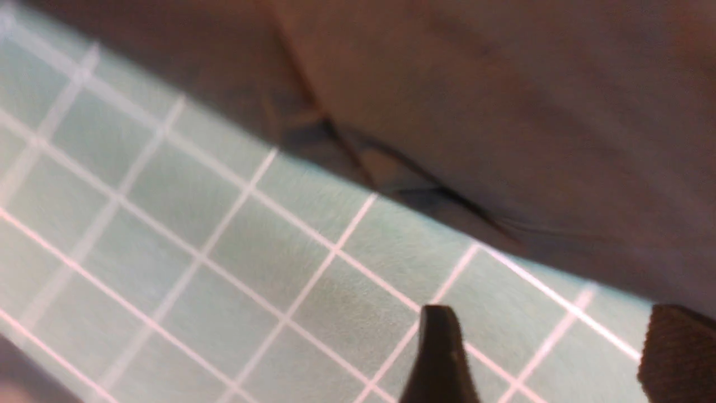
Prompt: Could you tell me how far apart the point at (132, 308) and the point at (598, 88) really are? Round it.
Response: 0.22 metres

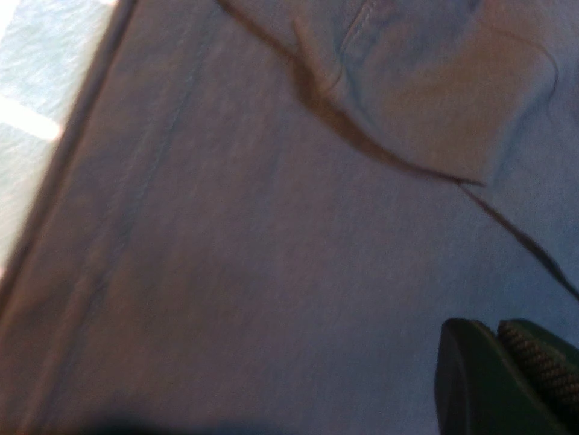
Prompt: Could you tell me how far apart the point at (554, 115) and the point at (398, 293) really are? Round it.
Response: 0.11 metres

